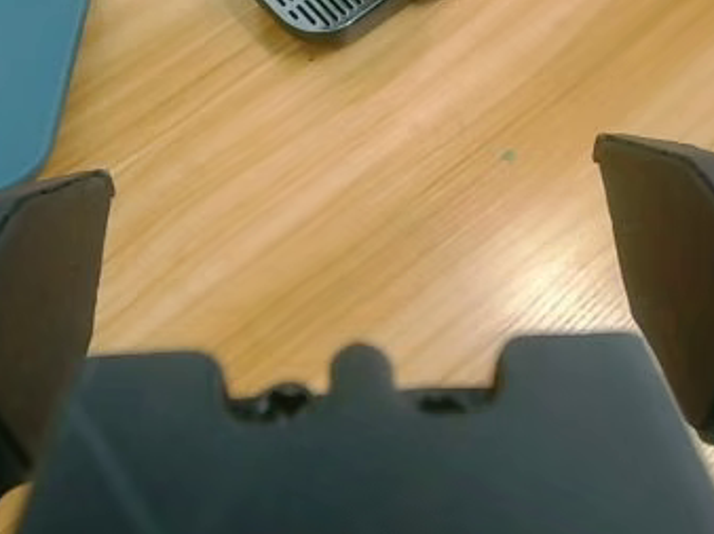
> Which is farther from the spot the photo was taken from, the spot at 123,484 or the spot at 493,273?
The spot at 493,273.
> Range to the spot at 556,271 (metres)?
~0.352 m.
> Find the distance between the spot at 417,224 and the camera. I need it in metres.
~0.356 m.
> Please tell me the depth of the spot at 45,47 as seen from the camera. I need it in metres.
~0.373 m.
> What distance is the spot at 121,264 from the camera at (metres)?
~0.346 m.
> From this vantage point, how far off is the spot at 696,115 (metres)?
~0.377 m.
